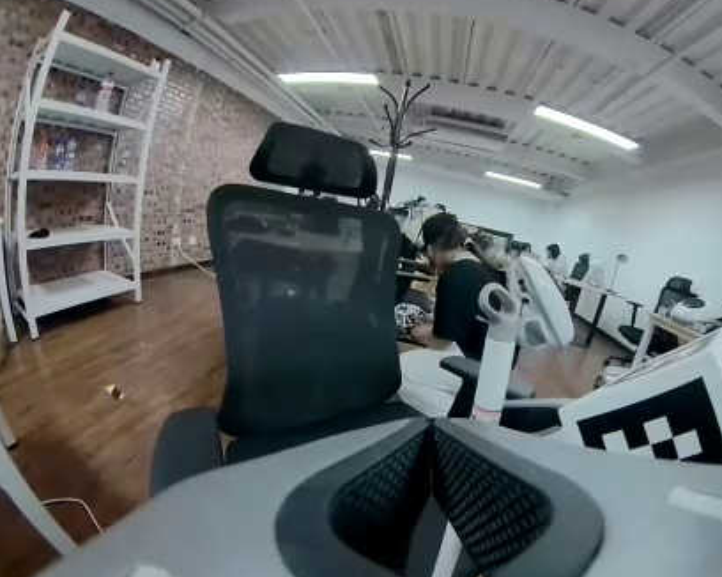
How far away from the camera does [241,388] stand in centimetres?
55.8

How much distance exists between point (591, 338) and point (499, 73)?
11.755 feet

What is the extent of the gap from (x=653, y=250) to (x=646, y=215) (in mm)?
566

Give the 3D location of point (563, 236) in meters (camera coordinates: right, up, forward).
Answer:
(4.123, 1.135, 4.436)

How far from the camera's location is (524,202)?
169.52 inches

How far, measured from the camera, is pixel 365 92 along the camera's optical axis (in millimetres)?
3552

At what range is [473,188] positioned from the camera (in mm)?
4608

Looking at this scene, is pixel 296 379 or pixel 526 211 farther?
pixel 526 211

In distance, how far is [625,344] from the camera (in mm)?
2383

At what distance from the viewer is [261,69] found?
9.257 feet

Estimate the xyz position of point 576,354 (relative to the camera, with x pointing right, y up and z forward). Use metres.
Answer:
(2.318, -0.747, 2.262)

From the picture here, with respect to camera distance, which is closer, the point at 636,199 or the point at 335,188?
the point at 335,188

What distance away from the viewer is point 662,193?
6.388 feet

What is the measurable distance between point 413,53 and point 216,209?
3.370m

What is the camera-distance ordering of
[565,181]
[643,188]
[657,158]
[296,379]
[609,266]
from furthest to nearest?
[565,181] > [609,266] > [643,188] > [657,158] > [296,379]

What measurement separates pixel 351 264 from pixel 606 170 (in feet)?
17.291

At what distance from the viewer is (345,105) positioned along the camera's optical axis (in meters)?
4.288

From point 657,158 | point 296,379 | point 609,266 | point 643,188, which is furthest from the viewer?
point 609,266

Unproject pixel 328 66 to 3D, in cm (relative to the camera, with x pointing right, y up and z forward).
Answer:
(-59.6, 304.4, 315.0)

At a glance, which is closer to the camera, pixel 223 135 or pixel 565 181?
pixel 223 135

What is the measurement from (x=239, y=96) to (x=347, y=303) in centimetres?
387.7

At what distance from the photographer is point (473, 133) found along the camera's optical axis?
373.2 cm

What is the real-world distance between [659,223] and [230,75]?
5695mm
